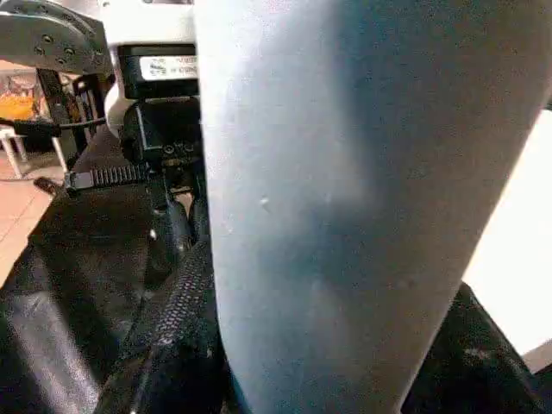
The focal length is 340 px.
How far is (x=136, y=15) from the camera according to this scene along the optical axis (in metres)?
0.18

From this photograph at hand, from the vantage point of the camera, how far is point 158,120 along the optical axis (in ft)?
0.67

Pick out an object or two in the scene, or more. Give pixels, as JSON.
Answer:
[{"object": "leg", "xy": [346, 215]}]

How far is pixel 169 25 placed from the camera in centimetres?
18.2
